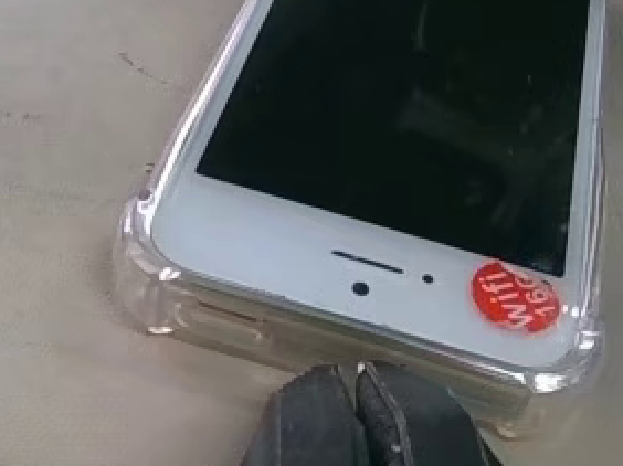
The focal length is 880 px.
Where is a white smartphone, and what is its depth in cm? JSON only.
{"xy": [385, 168], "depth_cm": 12.1}
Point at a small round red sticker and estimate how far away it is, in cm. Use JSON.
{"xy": [522, 303], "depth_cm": 11.2}
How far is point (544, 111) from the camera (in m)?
0.130
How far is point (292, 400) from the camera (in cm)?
9.3
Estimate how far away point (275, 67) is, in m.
0.128
